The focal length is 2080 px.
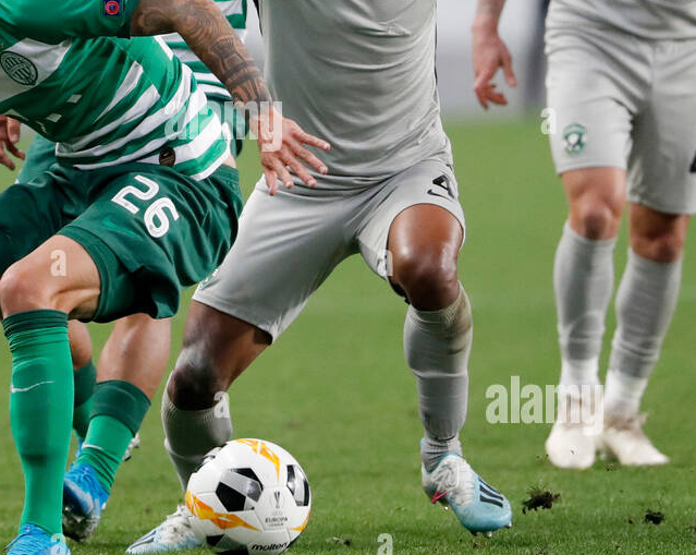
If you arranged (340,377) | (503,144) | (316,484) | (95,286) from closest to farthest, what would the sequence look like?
(95,286)
(316,484)
(340,377)
(503,144)

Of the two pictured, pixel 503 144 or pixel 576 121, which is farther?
pixel 503 144

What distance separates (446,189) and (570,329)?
136 cm

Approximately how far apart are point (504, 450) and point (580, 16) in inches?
59.8

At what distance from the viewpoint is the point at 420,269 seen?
567 cm

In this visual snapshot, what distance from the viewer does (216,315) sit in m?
5.99

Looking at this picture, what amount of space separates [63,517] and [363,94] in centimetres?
146

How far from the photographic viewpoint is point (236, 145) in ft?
20.8

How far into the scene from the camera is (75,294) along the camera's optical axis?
5.32m

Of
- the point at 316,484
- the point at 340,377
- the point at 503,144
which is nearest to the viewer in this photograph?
the point at 316,484

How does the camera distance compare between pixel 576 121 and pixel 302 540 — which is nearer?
pixel 302 540

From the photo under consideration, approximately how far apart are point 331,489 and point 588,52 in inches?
69.5

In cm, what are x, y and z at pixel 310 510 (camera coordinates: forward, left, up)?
(620, 11, -69)

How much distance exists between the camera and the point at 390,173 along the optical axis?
5.97m

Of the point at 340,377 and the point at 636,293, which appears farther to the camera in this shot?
the point at 340,377

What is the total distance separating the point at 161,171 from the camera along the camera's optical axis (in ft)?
18.8

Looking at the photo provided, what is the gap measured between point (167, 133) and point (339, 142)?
515 millimetres

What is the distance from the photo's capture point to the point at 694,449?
23.5 feet

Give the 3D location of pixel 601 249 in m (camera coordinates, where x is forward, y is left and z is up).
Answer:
(7.03, -0.85, 0.10)

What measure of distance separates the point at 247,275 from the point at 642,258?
190cm

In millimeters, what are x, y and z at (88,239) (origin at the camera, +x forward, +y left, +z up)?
(5428, 680, 99)

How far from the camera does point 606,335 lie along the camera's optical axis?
9755 millimetres

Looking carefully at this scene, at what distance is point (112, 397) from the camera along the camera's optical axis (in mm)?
5987
